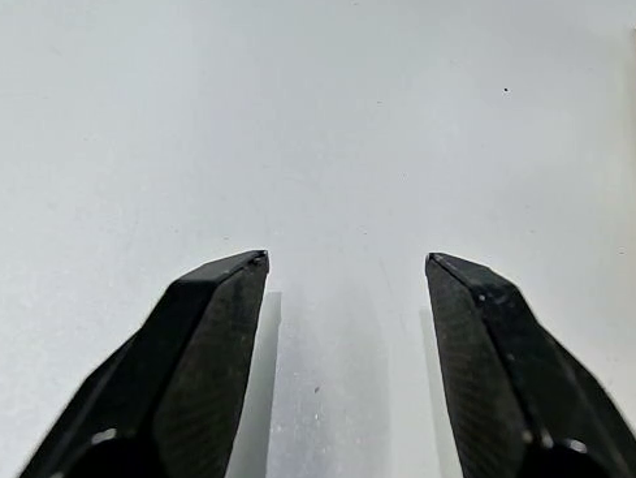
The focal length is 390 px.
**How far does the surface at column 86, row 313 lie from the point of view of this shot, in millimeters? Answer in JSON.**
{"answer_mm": 108}

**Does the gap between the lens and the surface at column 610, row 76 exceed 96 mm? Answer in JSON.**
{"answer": true}

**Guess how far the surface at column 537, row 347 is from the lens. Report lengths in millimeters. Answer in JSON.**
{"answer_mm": 57}

